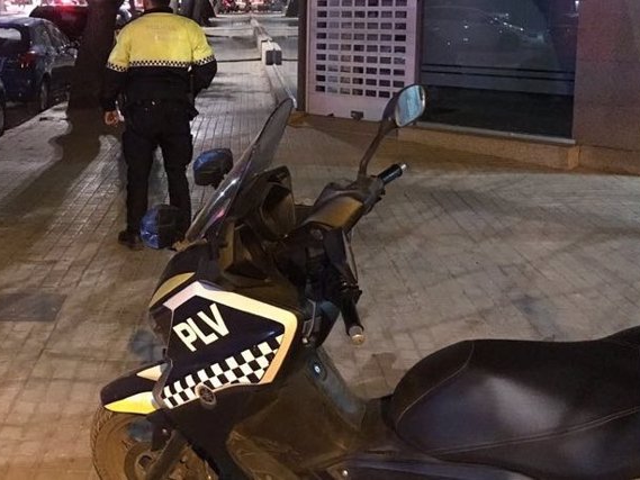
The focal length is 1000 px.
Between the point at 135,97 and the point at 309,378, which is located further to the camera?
the point at 135,97

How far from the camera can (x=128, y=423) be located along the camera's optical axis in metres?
3.37

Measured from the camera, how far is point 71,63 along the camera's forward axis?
18.2 metres

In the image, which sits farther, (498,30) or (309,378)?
(498,30)

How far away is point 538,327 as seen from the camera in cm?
575

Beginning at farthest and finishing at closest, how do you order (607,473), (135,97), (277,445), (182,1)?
(182,1)
(135,97)
(277,445)
(607,473)

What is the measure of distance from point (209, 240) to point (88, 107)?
13.3m

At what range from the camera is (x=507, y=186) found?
966 centimetres

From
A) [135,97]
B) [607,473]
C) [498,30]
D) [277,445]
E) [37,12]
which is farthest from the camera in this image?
[37,12]

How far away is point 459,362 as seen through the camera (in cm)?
281

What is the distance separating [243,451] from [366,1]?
10.9 metres

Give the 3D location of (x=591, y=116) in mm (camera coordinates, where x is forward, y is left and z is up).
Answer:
(10473, -2844, 1298)

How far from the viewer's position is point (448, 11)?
1409 cm

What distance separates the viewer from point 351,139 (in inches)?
499

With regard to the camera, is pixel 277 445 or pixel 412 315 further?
pixel 412 315

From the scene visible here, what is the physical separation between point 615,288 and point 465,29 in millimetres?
8492

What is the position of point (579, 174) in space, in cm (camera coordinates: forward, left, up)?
(1025, -267, 67)

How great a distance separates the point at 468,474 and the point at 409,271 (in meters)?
4.13

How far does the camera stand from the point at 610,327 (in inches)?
226

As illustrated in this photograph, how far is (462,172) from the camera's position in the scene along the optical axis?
10.4 metres

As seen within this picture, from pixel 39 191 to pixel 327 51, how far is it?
5772 millimetres

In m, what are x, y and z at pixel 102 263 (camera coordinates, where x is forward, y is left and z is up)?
(6.98, 1.51, -0.16)

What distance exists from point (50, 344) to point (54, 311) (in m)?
0.55
